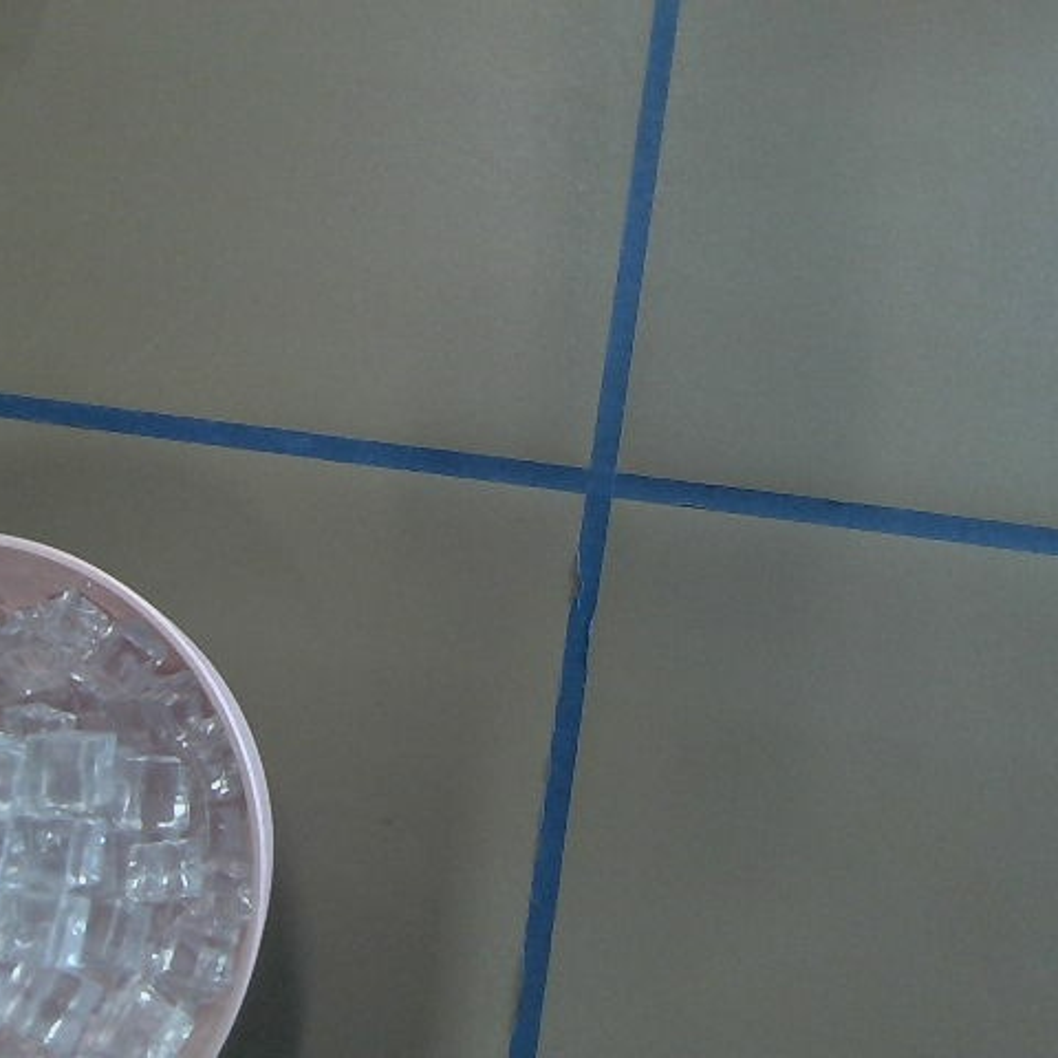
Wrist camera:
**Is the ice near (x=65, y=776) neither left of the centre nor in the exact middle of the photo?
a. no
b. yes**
a. no

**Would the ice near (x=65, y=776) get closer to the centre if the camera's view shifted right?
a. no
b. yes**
a. no

